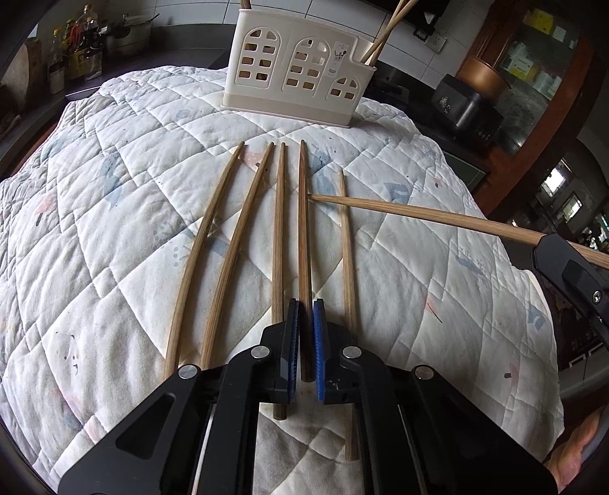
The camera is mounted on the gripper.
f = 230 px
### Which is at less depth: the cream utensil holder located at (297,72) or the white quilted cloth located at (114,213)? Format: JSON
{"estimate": "white quilted cloth"}

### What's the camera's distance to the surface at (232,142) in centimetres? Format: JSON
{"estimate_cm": 21.7}

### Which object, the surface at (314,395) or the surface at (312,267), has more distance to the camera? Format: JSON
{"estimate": "surface at (312,267)"}

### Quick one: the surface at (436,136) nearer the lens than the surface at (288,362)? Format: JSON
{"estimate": false}

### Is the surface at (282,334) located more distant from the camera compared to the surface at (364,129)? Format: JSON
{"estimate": false}

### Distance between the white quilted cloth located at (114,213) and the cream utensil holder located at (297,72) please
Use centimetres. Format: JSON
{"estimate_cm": 25.7}

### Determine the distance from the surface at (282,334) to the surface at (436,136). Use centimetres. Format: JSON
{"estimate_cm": 80.6}

